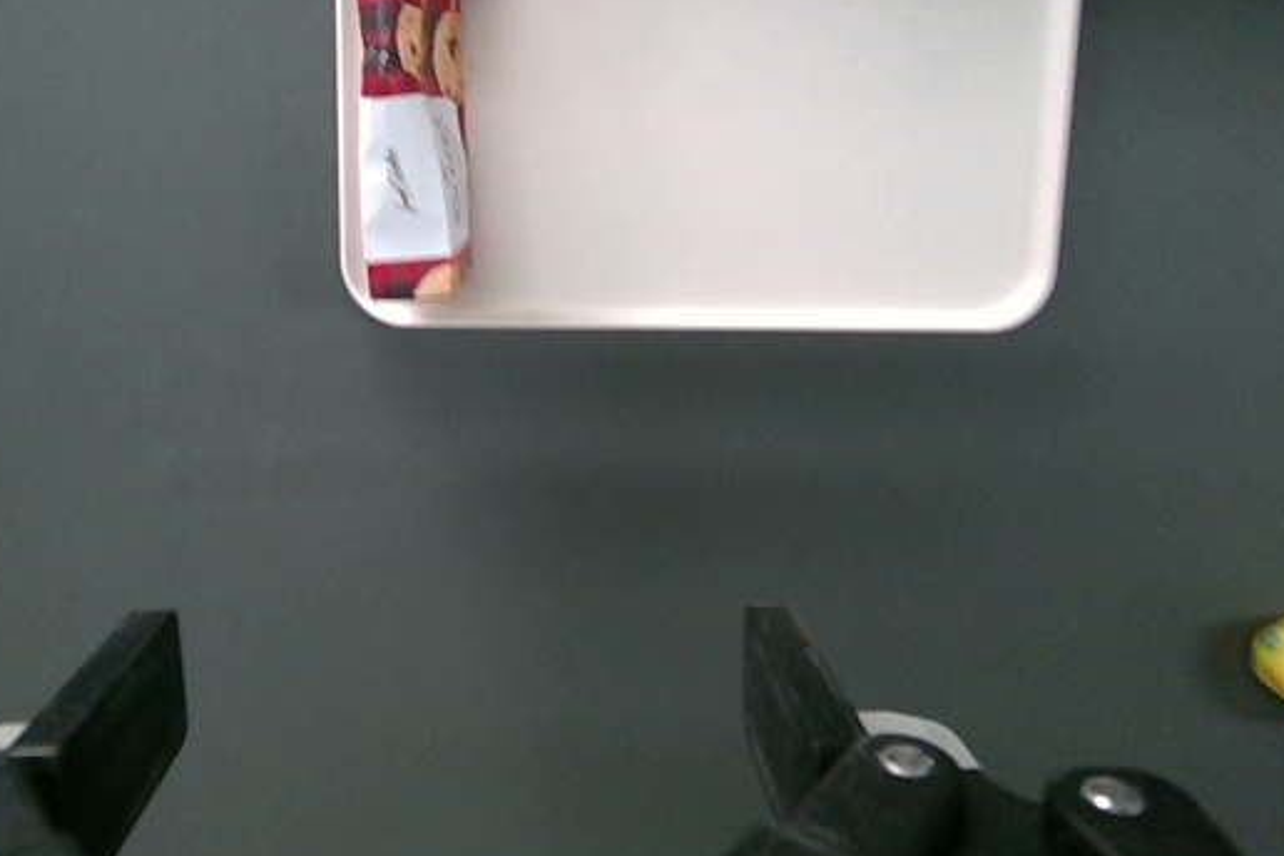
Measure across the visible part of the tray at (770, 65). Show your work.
Real size ≈ 37.2 cm
Edges: (338, 61), (1074, 67)
Size in pixels = √((1074 − 338)² + (67 − 61)²) = 736 px
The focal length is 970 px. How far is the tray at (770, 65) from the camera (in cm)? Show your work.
Distance from the camera = focal length × real size ÷ size in pixels = 970 × 37.2 ÷ 736 = 49.0 cm
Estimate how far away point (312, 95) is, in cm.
49.1
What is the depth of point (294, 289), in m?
0.507
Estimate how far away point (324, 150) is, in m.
0.496
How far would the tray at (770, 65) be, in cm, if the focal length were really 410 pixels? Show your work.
Distance from the camera = focal length × real size ÷ size in pixels = 410 × 37.2 ÷ 736 = 20.7 cm
